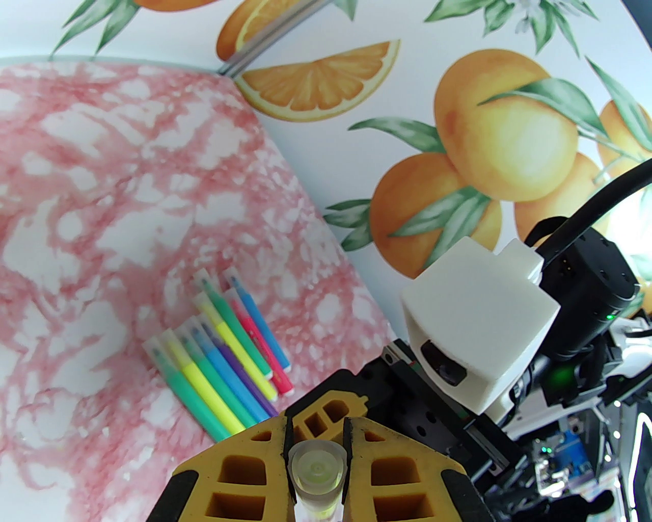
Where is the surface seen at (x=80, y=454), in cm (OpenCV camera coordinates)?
(-16.2, 13.1, 16.1)

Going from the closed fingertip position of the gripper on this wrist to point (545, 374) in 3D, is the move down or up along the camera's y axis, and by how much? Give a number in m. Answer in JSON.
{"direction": "down", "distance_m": 0.030}

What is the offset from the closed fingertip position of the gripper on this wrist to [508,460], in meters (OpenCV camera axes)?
(0.090, 0.041, 0.023)

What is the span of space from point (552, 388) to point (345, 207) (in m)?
0.550

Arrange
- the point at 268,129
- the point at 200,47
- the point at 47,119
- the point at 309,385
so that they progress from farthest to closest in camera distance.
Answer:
the point at 268,129 > the point at 200,47 > the point at 309,385 > the point at 47,119

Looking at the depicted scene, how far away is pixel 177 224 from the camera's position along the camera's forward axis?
0.347m

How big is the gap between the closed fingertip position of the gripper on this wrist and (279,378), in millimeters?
272

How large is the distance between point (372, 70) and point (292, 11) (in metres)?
0.206

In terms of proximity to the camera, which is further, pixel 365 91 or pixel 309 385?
pixel 365 91

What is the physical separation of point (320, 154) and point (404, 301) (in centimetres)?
61.6

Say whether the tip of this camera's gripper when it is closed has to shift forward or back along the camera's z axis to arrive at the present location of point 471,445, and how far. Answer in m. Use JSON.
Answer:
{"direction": "forward", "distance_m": 0.031}

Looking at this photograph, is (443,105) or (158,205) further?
(443,105)

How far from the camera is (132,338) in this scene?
247 millimetres

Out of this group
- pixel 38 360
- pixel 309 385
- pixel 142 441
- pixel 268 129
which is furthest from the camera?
pixel 268 129

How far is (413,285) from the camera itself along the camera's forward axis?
0.314ft

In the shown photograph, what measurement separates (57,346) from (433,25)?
72.7cm

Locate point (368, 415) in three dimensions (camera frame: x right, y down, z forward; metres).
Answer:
(0.023, 0.068, 0.143)

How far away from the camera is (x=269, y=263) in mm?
456

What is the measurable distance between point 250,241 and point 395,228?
1.100ft

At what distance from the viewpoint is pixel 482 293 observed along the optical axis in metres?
0.086

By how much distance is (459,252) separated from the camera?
96 millimetres

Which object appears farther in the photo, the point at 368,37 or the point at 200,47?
the point at 368,37

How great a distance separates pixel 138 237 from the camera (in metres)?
0.296

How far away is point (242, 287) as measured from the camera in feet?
1.250

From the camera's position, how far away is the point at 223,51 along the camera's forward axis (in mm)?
570

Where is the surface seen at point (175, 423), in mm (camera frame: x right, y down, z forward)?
(-115, 131, 241)

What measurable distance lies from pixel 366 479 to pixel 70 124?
38.4 cm
